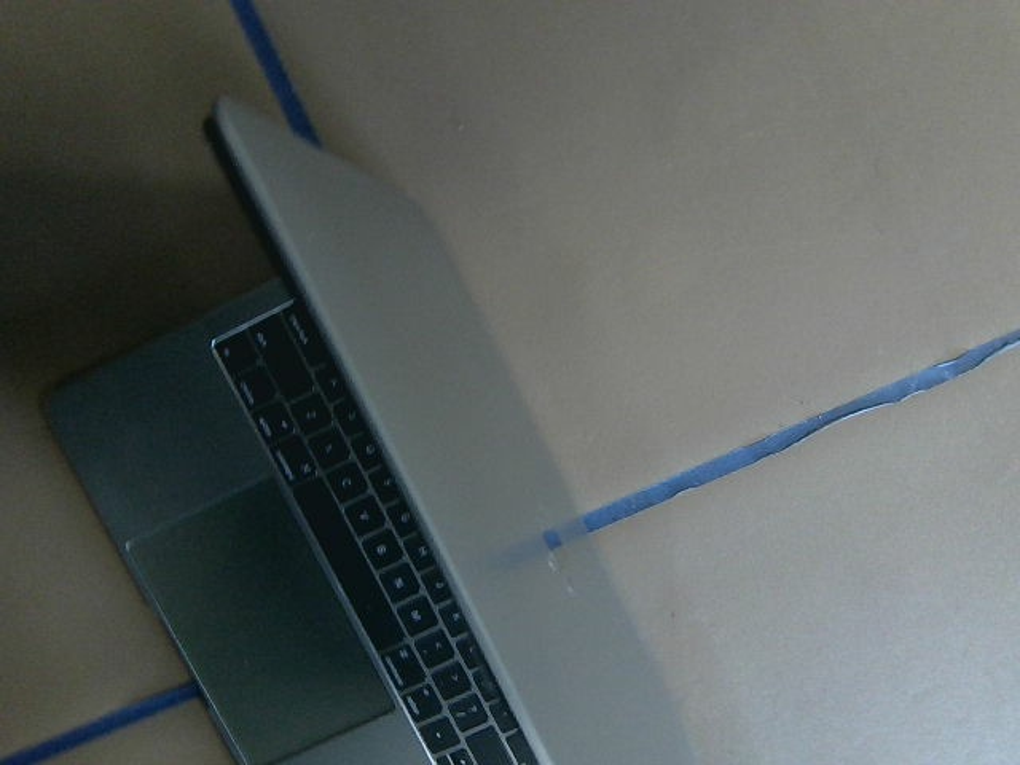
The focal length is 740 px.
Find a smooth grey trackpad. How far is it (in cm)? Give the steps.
Position in the image: (231, 574)
Edges: (189, 665), (331, 588)
Size in pixels = √((331 - 189)² + (665 - 588)²) = 162 px
Real size ≈ 8.7 cm
Depth = focal length · real size / size in pixels = 740 · 8.7 / 162 = 39.7 cm
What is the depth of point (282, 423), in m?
0.365
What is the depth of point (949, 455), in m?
0.361
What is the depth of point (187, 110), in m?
0.358
